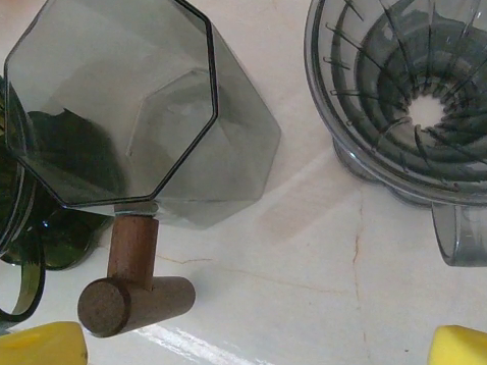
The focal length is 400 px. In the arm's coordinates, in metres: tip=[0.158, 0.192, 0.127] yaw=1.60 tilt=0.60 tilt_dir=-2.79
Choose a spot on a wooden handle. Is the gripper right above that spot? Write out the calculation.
Wooden handle: at (129, 300)
Where the gripper would land: (303, 288)
Gap right in the picture ≈ -0.049 m
Gap up in the picture ≈ 0.004 m
Picture right, in the arm's axes = (cos(yaw), sin(yaw)) = (cos(1.60), sin(1.60)) = (-0.029, 1.000)
Picture up, in the arm's axes = (-sin(yaw), cos(yaw)) = (-1.000, -0.029)
Move = gap right × picture right + gap up × picture up = -0.049 × (-0.029, 1.000) + 0.004 × (-1.000, -0.029) = (-0.003, -0.049) m
New position = tip + move = (0.158, 0.192) + (-0.003, -0.049) = (0.155, 0.143) m
Distance to move = √((-0.003)² + (-0.049)²) = 0.049 m
Lined up (within 0.02 m)? 0.049 ≥ 0.02, so no
